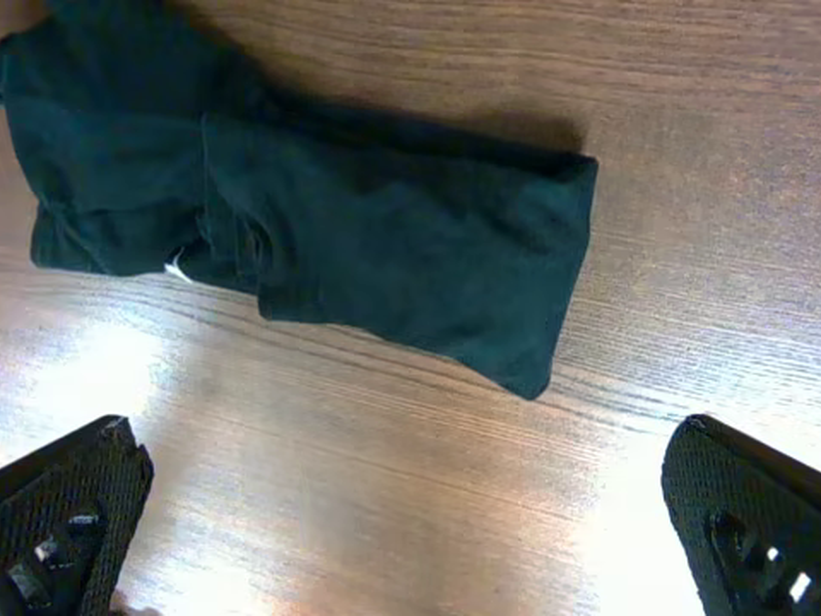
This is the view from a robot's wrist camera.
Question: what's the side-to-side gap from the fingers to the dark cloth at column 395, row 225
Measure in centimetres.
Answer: Left 0.5 cm.

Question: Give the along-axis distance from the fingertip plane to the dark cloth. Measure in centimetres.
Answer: 19.5 cm.

